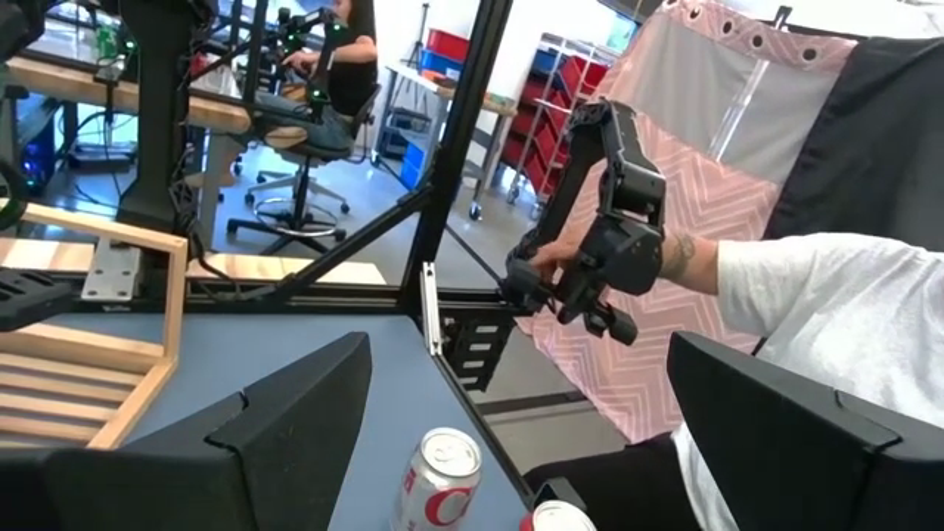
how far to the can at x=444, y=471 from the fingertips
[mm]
273 mm
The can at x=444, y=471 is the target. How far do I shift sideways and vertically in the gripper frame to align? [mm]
left: 34 mm and down: 203 mm
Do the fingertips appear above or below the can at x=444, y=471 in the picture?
above
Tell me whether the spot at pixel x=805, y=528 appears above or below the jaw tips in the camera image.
below
